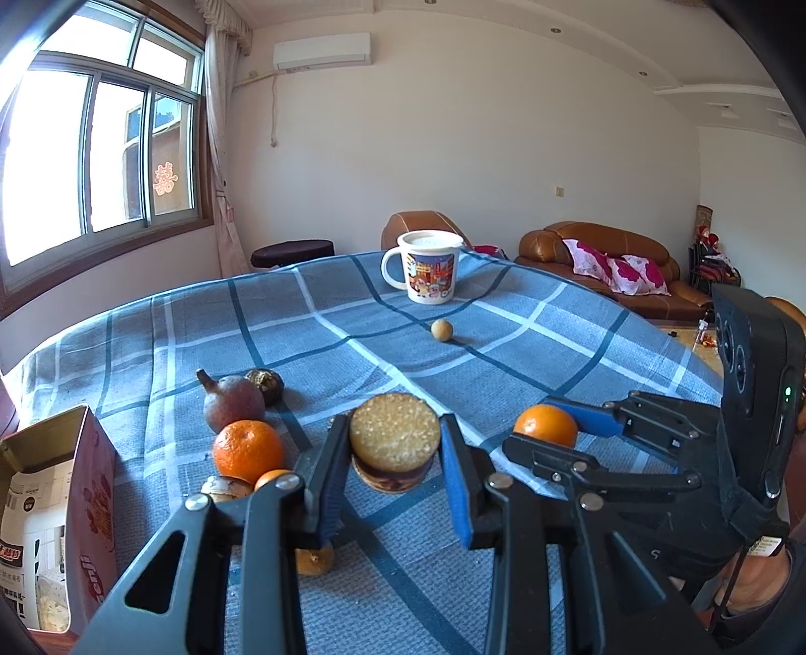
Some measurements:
Compared with the left side of the image, does the right side show less or more of the orange at pixel x=247, y=449? Answer in JSON.
Answer: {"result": "less"}
Were the photo printed and hung upside down on a wall, which of the printed white mug or the purple fruit at pixel x=233, y=399 would be seen nearer the floor? Answer in JSON.
Answer: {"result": "the printed white mug"}
With scissors working down from the picture's top, which of the purple fruit at pixel x=233, y=399 or the printed white mug do they reach first? Answer in JSON.
Answer: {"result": "the printed white mug"}
Reading the objects left to right like words in a sentence, does the purple fruit at pixel x=233, y=399 come after or before the printed white mug? Answer in JSON.
Answer: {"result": "before"}
Which way would a fan aimed from the orange at pixel x=247, y=449 at the printed white mug push the air, left or right as seen by the camera? Answer in JSON.
Answer: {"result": "right"}
Suppose a person claims the purple fruit at pixel x=233, y=399 is farther from the lens than the printed white mug. Is that person wrong or right? Answer in JSON.
Answer: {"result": "wrong"}
